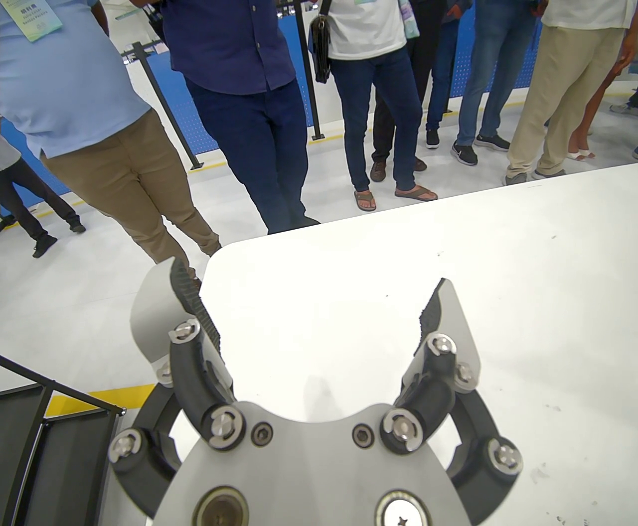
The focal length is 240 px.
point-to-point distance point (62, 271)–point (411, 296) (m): 2.62
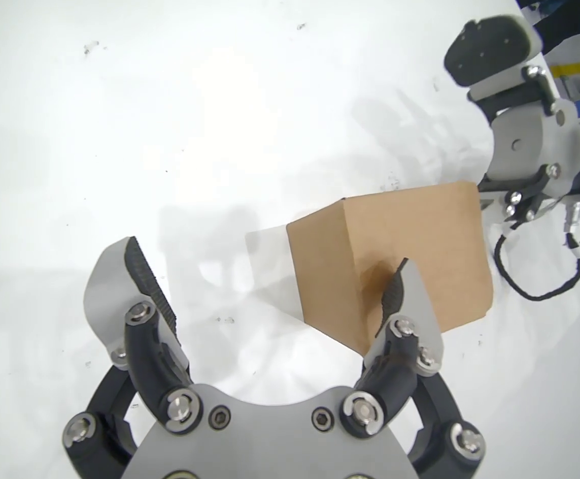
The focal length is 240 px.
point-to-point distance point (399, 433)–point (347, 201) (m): 0.24
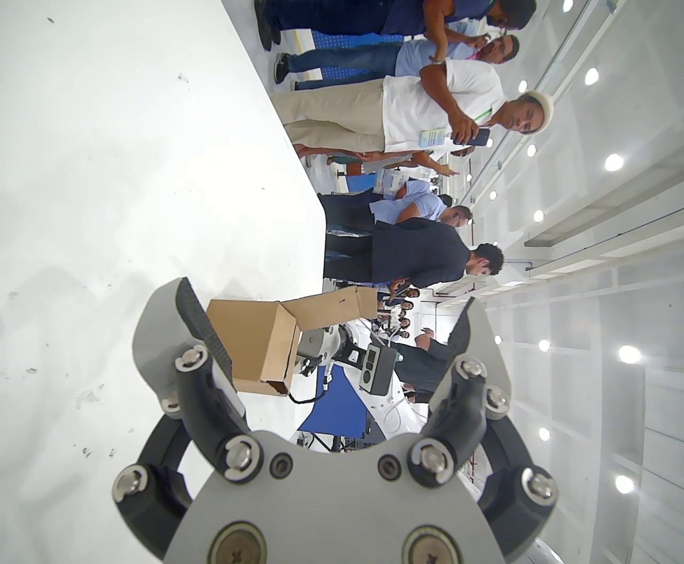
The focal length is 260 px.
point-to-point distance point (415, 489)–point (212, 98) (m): 0.36
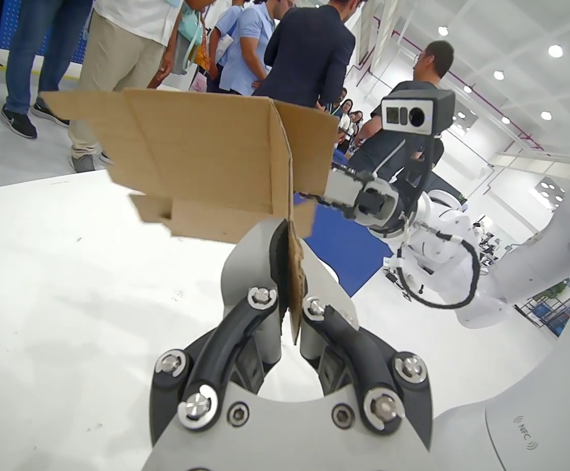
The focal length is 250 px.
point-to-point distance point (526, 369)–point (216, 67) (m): 5.51
